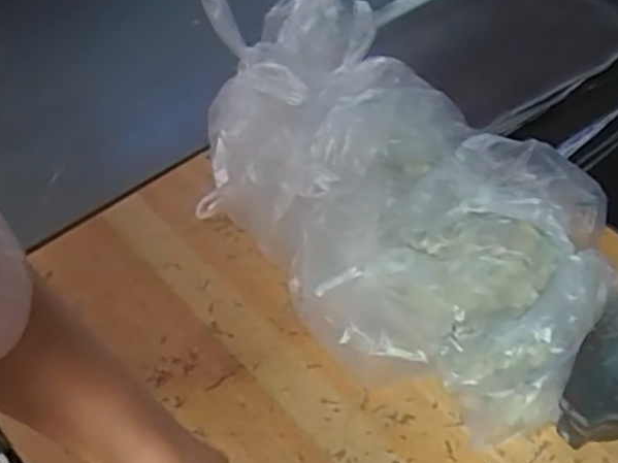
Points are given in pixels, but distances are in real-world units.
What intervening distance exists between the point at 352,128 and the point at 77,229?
1.213ft

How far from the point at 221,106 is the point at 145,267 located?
201mm

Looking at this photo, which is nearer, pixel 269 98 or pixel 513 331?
pixel 513 331

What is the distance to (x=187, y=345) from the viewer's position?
0.76 m

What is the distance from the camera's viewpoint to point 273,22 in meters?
0.90

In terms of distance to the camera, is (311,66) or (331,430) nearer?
(331,430)

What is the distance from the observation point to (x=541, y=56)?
5.199 feet

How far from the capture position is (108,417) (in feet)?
1.36

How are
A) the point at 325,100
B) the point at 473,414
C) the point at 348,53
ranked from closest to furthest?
1. the point at 473,414
2. the point at 325,100
3. the point at 348,53

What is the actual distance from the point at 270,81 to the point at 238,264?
0.21m

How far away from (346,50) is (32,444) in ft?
1.70

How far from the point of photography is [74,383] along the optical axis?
418 mm

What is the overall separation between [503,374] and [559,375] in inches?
2.15

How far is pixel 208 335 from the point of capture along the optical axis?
2.500 feet

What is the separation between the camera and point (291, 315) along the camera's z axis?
76.1 cm

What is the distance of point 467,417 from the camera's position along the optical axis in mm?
652

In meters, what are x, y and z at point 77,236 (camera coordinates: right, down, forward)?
(-0.258, 0.006, 0.877)

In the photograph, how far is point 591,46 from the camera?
1605 mm

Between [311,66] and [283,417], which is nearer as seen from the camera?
[283,417]

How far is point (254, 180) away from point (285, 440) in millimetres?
252

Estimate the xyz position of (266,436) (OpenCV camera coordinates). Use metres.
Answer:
(-0.037, 0.192, 0.684)

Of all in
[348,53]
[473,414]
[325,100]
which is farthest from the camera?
[348,53]

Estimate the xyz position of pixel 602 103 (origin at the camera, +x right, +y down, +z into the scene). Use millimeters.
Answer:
(689, -305, 1576)
